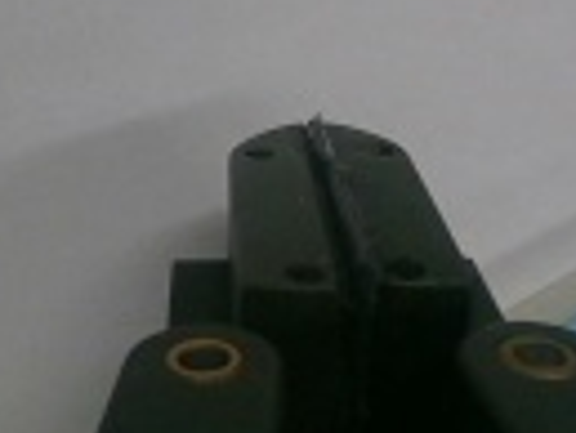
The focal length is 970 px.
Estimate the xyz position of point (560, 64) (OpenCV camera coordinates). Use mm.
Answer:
(38, -21, 138)

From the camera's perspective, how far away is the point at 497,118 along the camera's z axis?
0.13 m

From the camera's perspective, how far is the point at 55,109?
0.369 ft

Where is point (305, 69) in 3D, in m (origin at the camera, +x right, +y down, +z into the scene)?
(0.002, -0.019, 0.125)

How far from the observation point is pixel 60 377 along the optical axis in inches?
4.07

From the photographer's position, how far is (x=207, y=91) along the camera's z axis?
0.12 m

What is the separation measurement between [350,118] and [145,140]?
0.03m

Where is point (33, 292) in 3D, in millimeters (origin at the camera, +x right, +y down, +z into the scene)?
(-28, 8, 105)

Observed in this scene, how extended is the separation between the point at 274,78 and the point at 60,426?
0.05 meters

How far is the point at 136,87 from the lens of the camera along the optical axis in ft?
0.38

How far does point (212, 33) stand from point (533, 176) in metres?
0.05

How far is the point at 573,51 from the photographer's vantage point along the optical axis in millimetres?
140

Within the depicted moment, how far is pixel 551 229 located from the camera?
12.9 cm

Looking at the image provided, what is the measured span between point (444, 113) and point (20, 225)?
57 mm

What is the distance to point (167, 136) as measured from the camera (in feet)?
0.38

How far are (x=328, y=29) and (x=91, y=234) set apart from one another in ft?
0.14

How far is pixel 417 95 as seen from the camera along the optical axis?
12.9 centimetres
